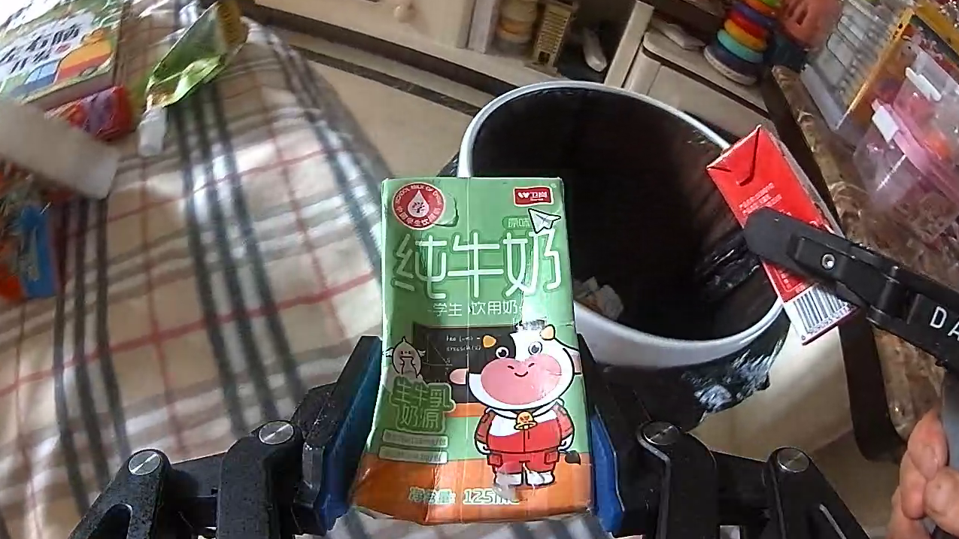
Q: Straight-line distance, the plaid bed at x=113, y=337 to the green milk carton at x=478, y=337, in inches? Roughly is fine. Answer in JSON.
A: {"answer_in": 6}
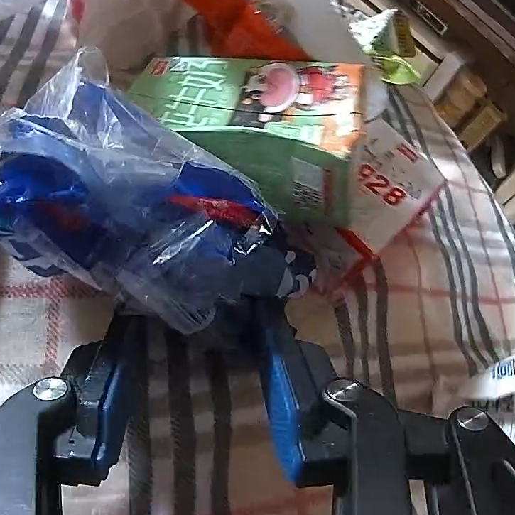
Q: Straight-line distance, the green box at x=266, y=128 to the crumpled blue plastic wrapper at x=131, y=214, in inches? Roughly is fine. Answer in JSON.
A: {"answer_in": 2}
